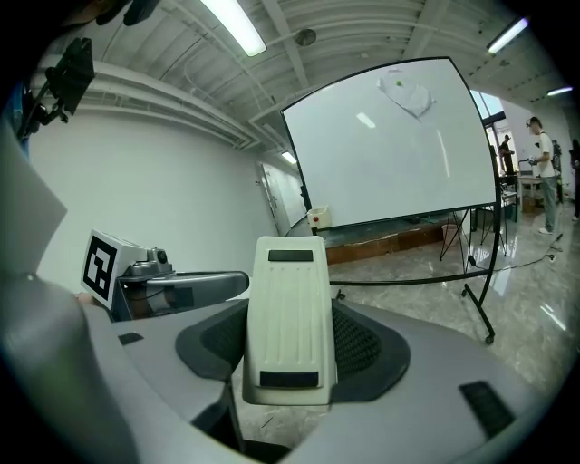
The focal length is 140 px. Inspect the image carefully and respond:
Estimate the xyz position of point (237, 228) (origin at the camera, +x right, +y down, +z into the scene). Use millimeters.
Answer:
(-938, -54, 2340)

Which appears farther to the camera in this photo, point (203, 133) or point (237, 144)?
point (237, 144)

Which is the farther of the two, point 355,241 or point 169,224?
point 355,241

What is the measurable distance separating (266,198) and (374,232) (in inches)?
100.20

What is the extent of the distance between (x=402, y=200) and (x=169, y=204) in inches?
85.39

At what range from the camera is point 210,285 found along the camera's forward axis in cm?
12.2

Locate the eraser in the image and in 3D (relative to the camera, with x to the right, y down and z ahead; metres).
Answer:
(287, 308), at (-0.002, 0.048, 0.079)

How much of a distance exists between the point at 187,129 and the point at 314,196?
7.180 feet

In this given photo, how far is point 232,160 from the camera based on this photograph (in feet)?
7.746

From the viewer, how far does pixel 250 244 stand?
2.607 m

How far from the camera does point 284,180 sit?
13.512 feet

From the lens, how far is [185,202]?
149.4 centimetres

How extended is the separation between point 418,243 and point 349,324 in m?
2.432

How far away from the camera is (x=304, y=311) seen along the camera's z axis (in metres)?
0.079

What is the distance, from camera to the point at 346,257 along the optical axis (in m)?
2.020

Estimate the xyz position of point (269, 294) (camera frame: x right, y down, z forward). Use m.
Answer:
(-0.013, 0.039, 0.082)

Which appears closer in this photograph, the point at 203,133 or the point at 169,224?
the point at 169,224

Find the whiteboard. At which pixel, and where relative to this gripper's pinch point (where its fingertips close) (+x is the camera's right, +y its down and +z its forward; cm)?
(389, 149), offset (52.9, -48.8, 46.6)

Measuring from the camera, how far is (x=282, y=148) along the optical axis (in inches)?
120.44
